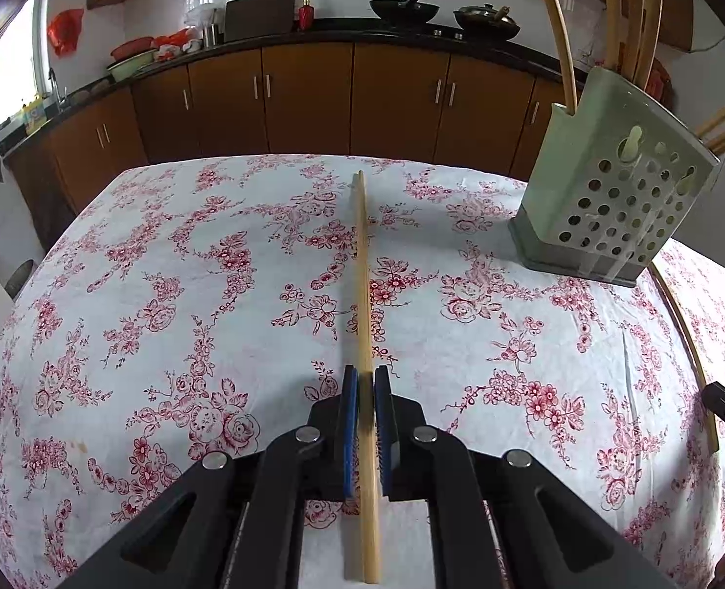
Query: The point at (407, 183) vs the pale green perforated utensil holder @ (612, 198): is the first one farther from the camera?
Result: yes
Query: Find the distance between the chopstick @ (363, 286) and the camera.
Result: About 16 cm from the camera.
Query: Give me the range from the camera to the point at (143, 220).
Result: Estimated at 20 cm.
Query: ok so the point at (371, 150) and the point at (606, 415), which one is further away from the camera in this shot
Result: The point at (371, 150) sits farther back.
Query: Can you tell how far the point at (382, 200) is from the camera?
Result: I'd say 22 cm.
